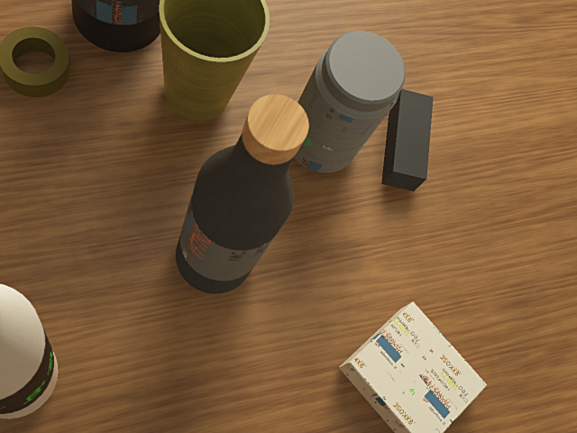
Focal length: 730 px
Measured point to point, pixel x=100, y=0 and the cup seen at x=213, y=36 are 9.0 cm apart.
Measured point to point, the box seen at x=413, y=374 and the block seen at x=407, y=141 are 19.1 cm apart.
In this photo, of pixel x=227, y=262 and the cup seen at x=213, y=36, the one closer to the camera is pixel x=227, y=262.
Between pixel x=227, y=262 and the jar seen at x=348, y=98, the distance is 13.8 cm.
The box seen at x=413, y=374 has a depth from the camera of 54.0 cm.
